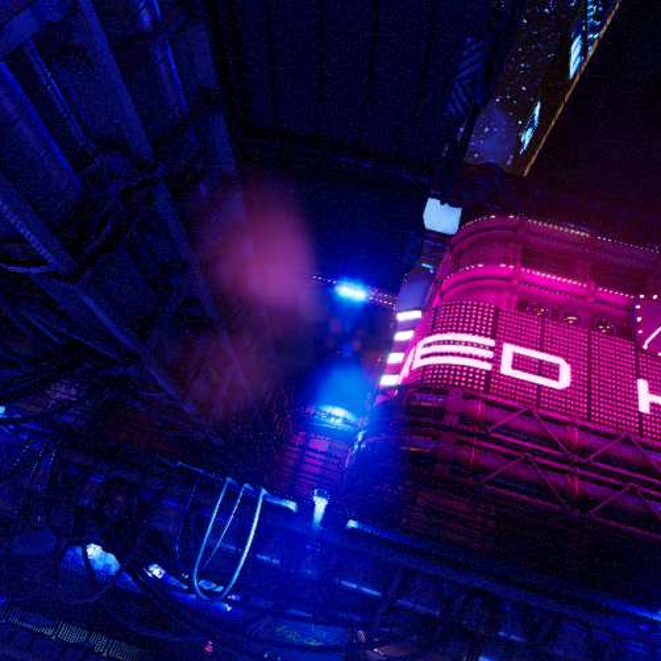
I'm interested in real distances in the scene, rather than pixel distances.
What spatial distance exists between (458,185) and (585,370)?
19.6 m

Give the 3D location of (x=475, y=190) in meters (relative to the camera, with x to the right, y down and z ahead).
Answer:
(12.05, -11.52, 34.40)

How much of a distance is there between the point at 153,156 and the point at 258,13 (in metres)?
2.92

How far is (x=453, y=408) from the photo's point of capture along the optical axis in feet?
70.1

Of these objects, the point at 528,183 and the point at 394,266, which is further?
the point at 528,183

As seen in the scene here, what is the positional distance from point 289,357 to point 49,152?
1420cm

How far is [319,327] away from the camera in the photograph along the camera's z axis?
628 inches

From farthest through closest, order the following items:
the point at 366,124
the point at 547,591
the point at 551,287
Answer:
1. the point at 551,287
2. the point at 547,591
3. the point at 366,124

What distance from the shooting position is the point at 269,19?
7.07 meters

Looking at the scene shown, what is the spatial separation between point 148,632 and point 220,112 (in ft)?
39.4

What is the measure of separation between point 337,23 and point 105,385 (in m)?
8.23

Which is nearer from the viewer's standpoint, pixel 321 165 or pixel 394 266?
pixel 321 165

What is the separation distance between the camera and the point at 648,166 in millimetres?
55185

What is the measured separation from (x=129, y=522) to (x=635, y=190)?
2855 inches

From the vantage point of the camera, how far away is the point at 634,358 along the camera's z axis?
2444cm

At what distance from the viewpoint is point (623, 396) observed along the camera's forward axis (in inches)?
916

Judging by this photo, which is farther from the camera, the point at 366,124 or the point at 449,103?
the point at 366,124

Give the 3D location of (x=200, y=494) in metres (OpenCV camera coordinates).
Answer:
(-3.05, 3.89, 10.06)

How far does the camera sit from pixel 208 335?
10.9 metres

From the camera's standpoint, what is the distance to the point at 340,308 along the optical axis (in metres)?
13.8

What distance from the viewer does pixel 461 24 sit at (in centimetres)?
626

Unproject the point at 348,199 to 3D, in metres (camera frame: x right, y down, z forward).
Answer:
(0.44, -3.08, 9.99)

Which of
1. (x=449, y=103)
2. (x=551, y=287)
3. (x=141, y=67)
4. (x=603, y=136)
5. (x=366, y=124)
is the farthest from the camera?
(x=603, y=136)
